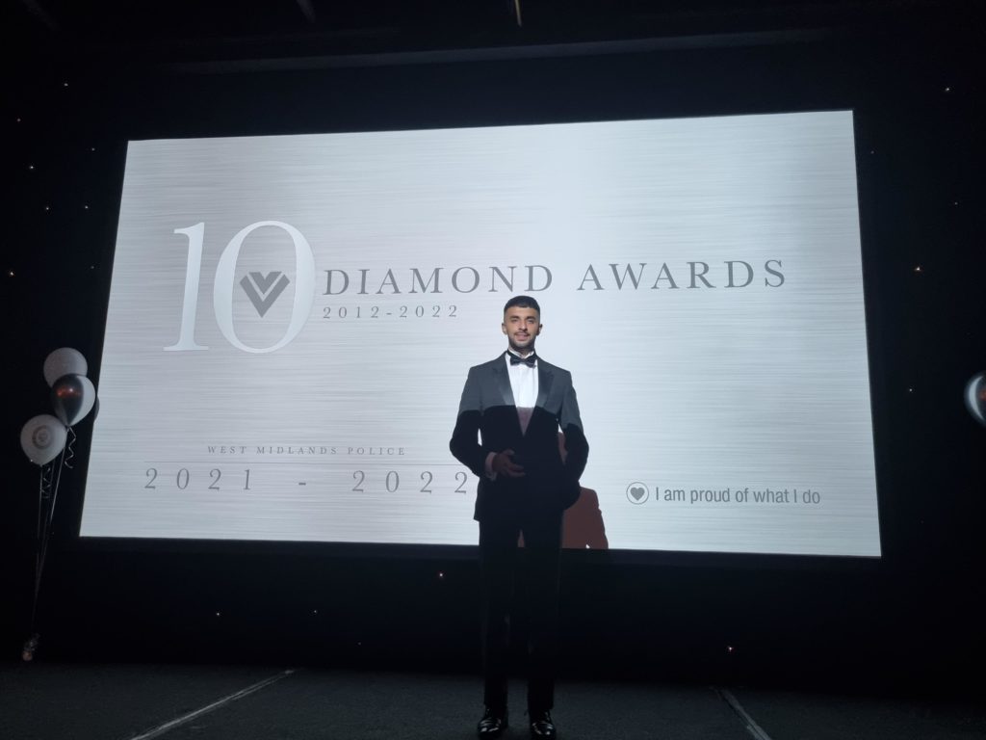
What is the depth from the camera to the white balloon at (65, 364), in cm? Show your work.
Edge pixels: (43, 374), (86, 360)
Real span across the line of sight ≈ 19.3 cm
Span in the image = √((86 - 43)² + (374 - 360)²) = 45 px
Focal length ≈ 700 px
Depth = focal length × real span / span in the image = 700 × 19.3 / 45 = 300.2 cm
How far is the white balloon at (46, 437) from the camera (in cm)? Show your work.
Edge pixels: (44, 414), (44, 465)
Real span across the line of sight ≈ 21.5 cm
Span in the image = 465 - 414 = 51 px
Depth = focal length × real span / span in the image = 700 × 21.5 / 51 = 295.1 cm
